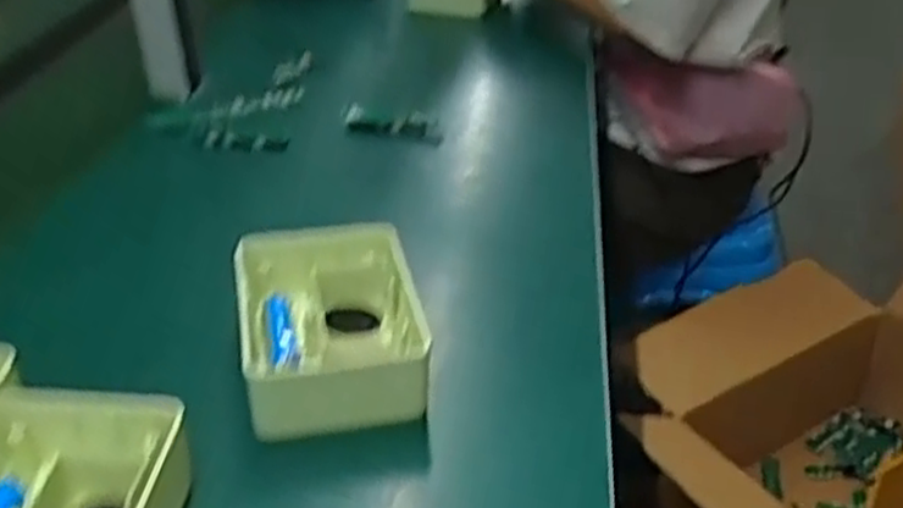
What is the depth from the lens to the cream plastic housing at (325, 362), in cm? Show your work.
Edges: (333, 226), (333, 433)
Physical size parallel to the image plane ≈ 12.8 cm
Size in the image = 433 - 226 = 207 px
Focal length ≈ 930 px
Depth = focal length * physical size / size in the image = 930 * 12.8 / 207 = 57.5 cm
